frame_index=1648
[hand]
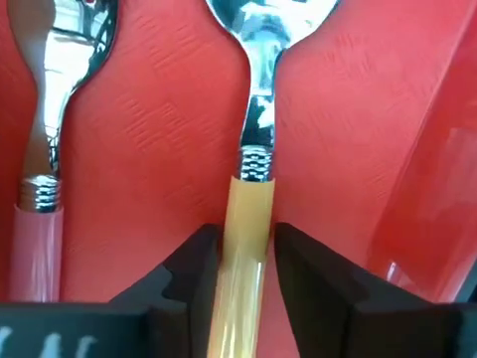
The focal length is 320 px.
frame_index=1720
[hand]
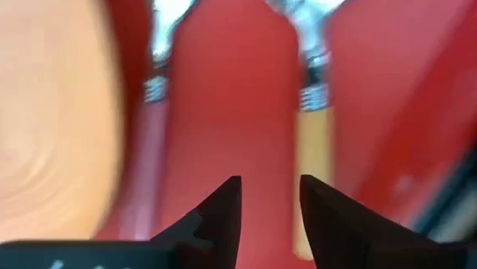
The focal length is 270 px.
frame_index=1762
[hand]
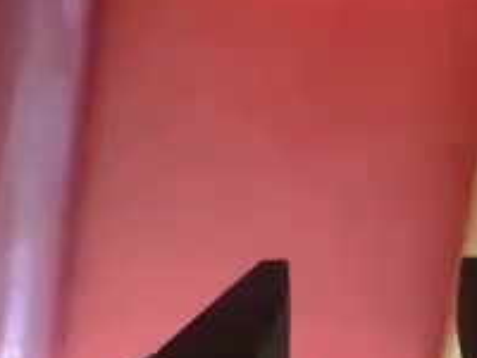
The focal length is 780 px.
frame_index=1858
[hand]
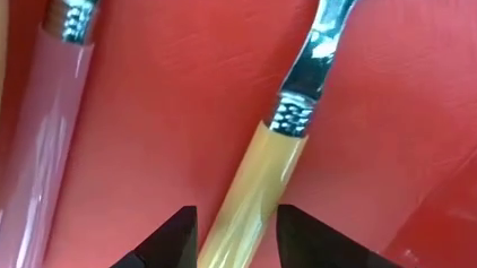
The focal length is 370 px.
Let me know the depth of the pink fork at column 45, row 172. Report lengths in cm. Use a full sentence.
The pink fork at column 45, row 172 is at a depth of 9.8 centimetres.
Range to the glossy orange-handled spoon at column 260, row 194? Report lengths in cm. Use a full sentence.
From the lens, the glossy orange-handled spoon at column 260, row 194 is about 10.3 centimetres away.
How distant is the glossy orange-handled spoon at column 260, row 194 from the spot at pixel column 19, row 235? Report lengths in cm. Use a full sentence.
From the spot at pixel column 19, row 235 to the glossy orange-handled spoon at column 260, row 194 it is 7.6 centimetres.
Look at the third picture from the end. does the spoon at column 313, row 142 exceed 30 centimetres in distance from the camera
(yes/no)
no
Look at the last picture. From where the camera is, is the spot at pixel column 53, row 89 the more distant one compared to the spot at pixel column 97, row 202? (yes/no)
no
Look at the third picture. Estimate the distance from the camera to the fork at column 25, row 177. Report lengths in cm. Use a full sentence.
The camera sees the fork at column 25, row 177 at a depth of 11.8 centimetres.
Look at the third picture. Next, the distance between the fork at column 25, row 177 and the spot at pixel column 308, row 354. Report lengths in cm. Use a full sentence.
As the crow flies, the fork at column 25, row 177 to the spot at pixel column 308, row 354 is 5.4 centimetres.
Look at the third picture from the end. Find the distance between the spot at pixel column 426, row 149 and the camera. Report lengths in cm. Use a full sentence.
The camera is separated from the spot at pixel column 426, row 149 by 11.8 centimetres.
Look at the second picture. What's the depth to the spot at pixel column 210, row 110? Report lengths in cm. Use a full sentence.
The depth of the spot at pixel column 210, row 110 is 12.5 centimetres.
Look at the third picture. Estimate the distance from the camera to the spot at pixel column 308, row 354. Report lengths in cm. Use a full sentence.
The range from the camera to the spot at pixel column 308, row 354 is 13.1 centimetres.
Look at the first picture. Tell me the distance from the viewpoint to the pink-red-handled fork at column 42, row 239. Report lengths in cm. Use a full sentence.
The distance from the camera to the pink-red-handled fork at column 42, row 239 is 8.7 centimetres.
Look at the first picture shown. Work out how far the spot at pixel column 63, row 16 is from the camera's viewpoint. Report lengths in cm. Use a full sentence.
The camera sees the spot at pixel column 63, row 16 at a depth of 7.7 centimetres.
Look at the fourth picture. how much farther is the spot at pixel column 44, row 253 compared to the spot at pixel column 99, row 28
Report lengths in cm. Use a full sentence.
The offset in depth of the spot at pixel column 44, row 253 relative to the spot at pixel column 99, row 28 is 2.8 centimetres.
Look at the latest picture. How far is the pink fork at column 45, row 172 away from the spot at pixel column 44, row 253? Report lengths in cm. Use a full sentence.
The pink fork at column 45, row 172 and the spot at pixel column 44, row 253 are 3.6 centimetres apart.
